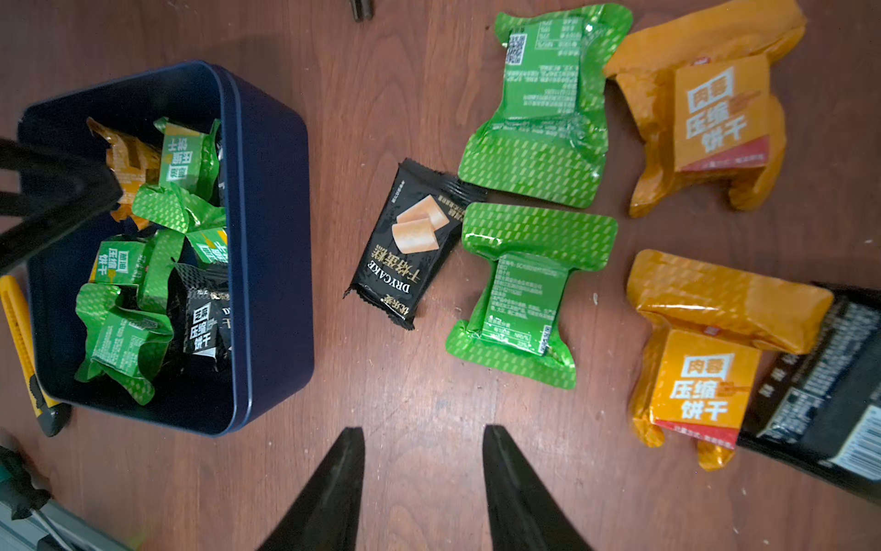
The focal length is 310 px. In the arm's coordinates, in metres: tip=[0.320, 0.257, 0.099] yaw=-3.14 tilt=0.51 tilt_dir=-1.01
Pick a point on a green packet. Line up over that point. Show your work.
Green packet: at (537, 244)
Going straight down, the gripper lands at: (474, 362)
Error right in the picture: about 0.032 m
Error up in the picture: about 0.062 m
Picture right, in the arm's axes = (cos(yaw), sin(yaw)) = (cos(-3.14), sin(-3.14)) = (-1.000, -0.002)
Picture up, in the arm's axes = (-sin(yaw), cos(yaw)) = (0.002, -1.000)
Move = error right * picture right + error up * picture up = 0.032 * (-1.000, -0.002) + 0.062 * (0.002, -1.000) = (-0.032, -0.062) m
Goal = tip + move = (0.320, 0.257) + (-0.032, -0.062) = (0.288, 0.195) m
Distance to move = sqrt((-0.032)^2 + (-0.062)^2) = 0.070 m
Lined up to begin with (within 0.02 m)? 0.070 >= 0.02, so no
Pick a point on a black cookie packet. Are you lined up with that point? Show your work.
Black cookie packet: at (417, 230)
Going straight down, the gripper lands at: (474, 362)
Error right in the picture: about -0.030 m
Error up in the picture: about 0.069 m
Picture right, in the arm's axes = (cos(yaw), sin(yaw)) = (cos(-3.14), sin(-3.14)) = (-1.000, -0.002)
Picture up, in the arm's axes = (-sin(yaw), cos(yaw)) = (0.002, -1.000)
Move = error right * picture right + error up * picture up = -0.030 * (-1.000, -0.002) + 0.069 * (0.002, -1.000) = (0.030, -0.069) m
Goal = tip + move = (0.320, 0.257) + (0.030, -0.069) = (0.350, 0.188) m
Distance to move = sqrt(0.030^2 + (-0.069)^2) = 0.075 m
Lined up (within 0.02 m)? 0.075 >= 0.02, so no
